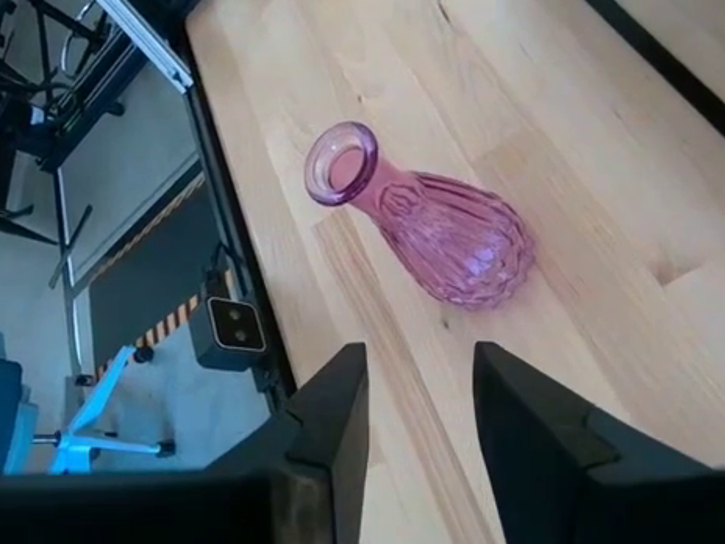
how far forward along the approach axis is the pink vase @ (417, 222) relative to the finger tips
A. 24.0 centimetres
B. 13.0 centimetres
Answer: B
